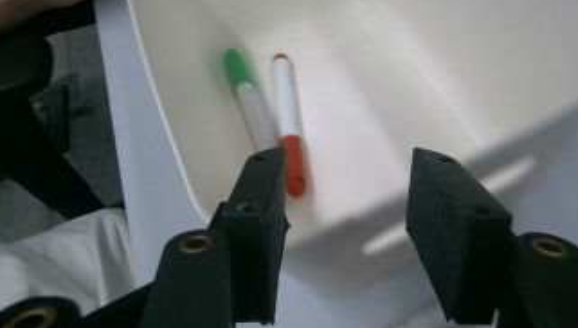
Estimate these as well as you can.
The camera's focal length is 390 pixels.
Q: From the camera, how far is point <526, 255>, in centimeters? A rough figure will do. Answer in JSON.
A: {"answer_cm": 6}
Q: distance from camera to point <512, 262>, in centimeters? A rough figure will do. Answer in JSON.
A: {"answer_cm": 7}
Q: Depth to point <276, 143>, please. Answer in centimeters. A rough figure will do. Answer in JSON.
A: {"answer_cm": 30}
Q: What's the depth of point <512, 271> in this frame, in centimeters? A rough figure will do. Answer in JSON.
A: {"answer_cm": 7}
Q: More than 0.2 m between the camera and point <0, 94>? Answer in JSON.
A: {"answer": true}
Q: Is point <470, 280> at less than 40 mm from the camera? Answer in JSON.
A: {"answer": false}
